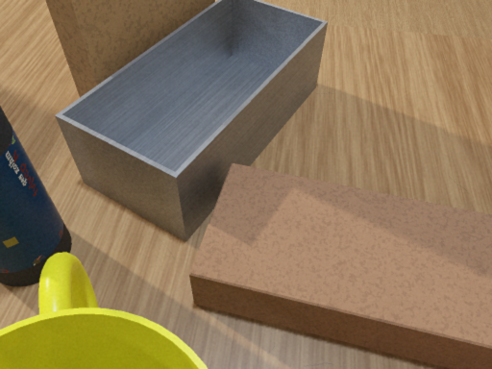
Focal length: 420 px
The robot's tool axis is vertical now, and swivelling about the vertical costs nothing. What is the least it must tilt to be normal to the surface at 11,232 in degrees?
90°.

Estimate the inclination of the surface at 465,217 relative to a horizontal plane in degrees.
0°.

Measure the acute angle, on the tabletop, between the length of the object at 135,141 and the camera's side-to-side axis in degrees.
58°.

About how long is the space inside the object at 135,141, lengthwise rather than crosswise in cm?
16.2 centimeters.

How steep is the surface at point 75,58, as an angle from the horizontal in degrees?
90°.

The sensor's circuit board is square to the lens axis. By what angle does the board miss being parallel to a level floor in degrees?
40°.

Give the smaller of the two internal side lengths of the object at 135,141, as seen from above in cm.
7.4 centimeters.

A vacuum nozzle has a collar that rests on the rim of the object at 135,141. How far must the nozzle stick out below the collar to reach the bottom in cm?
5.2 centimeters.

